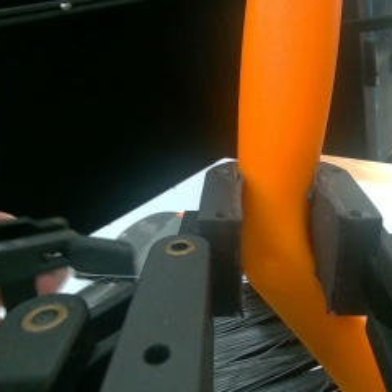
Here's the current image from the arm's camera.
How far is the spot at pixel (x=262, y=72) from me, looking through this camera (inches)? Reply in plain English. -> Looking through the camera, the spot at pixel (x=262, y=72) is about 3.2 inches away.
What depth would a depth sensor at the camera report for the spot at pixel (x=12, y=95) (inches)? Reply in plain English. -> The camera sees the spot at pixel (x=12, y=95) at a depth of 38.2 inches.
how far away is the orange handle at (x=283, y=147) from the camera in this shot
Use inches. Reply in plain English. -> From where the picture was taken, the orange handle at (x=283, y=147) is about 3.4 inches away.
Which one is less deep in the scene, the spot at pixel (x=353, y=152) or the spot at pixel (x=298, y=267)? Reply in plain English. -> Looking at the spot at pixel (x=353, y=152) and the spot at pixel (x=298, y=267), the camera sits closer to the spot at pixel (x=298, y=267).
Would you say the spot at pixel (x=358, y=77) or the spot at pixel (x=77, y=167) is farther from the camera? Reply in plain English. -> Between the spot at pixel (x=358, y=77) and the spot at pixel (x=77, y=167), the more distant from the lens is the spot at pixel (x=358, y=77).
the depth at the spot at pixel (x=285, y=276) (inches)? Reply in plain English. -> The spot at pixel (x=285, y=276) lies at roughly 3.6 inches from the camera.
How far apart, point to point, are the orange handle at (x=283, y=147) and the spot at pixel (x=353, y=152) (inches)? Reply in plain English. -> Going straight from the orange handle at (x=283, y=147) to the spot at pixel (x=353, y=152) covers 61.1 inches.
